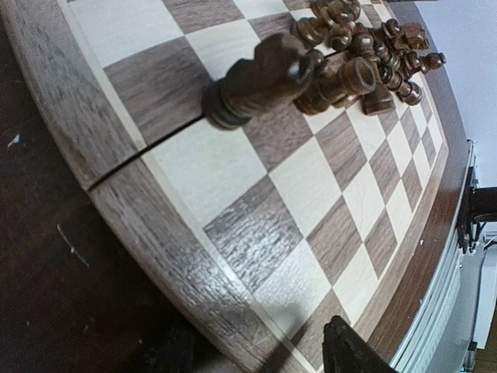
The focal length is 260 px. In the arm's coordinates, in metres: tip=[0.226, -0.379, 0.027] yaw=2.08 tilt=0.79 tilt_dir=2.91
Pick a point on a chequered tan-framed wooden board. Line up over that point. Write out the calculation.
Chequered tan-framed wooden board: pixel (303, 210)
Spot straight below the gripper: (258, 329)
Offset right in the image ≈ 0.015 m
Offset up in the image ≈ 0.047 m
Image right, in the arm's axes = (cos(yaw), sin(yaw)) = (cos(2.08), sin(2.08)) = (-0.487, 0.873)
Image up, in the arm's axes = (-sin(yaw), cos(yaw)) = (-0.873, -0.487)
Move = offset right × image right + offset up × image up = 0.015 × (-0.487, 0.873) + 0.047 × (-0.873, -0.487) = (-0.048, -0.010) m
New position = tip + move = (0.226, -0.379) + (-0.048, -0.010) = (0.178, -0.389) m
Distance to move = √((-0.048)² + (-0.010)²) = 0.049 m
Lined up before the move (within 0.02 m)? 0.049 ≥ 0.02, so no
